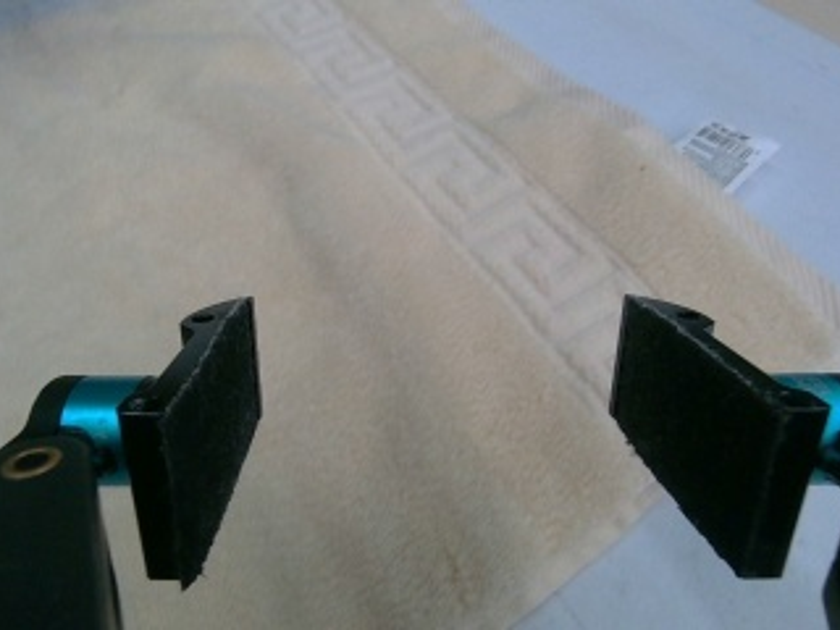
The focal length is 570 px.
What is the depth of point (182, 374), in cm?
7.9
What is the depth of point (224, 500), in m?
0.087
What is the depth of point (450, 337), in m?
0.185
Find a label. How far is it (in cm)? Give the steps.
Position in the image: (728, 148)
Edges: (705, 124), (752, 170)
Size in pixels = √((752 − 705)² + (170 − 124)²) = 66 px
Actual size ≈ 2.7 cm
Distance = focal length × actual size / size in pixels = 570 × 2.7 / 66 = 23.3 cm
